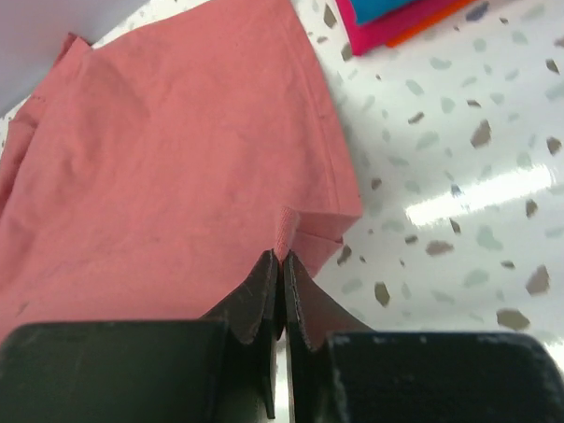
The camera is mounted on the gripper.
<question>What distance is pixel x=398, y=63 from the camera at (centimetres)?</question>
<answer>About 32.9 centimetres</answer>
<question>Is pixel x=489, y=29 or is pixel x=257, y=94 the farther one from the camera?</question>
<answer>Pixel x=257, y=94</answer>
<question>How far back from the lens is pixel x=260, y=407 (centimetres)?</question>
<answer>About 6.4 centimetres</answer>
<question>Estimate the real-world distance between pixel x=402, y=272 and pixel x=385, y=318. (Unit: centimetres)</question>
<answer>About 4.3 centimetres</answer>
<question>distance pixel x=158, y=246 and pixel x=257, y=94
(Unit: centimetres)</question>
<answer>About 18.8 centimetres</answer>
